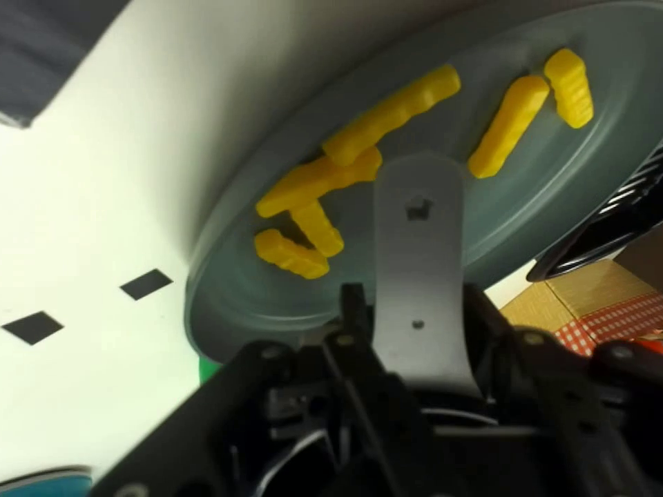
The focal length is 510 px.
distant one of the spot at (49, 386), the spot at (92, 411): The spot at (92, 411).
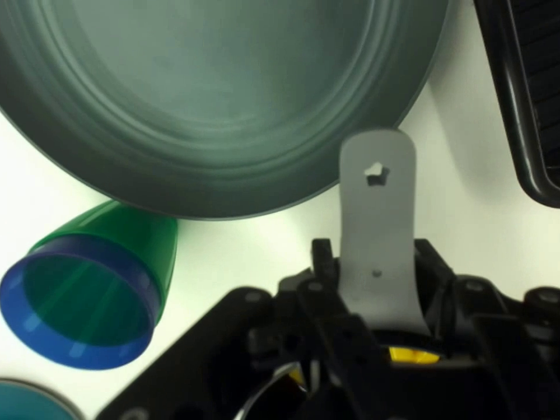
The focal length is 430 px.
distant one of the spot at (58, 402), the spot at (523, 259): The spot at (58, 402).
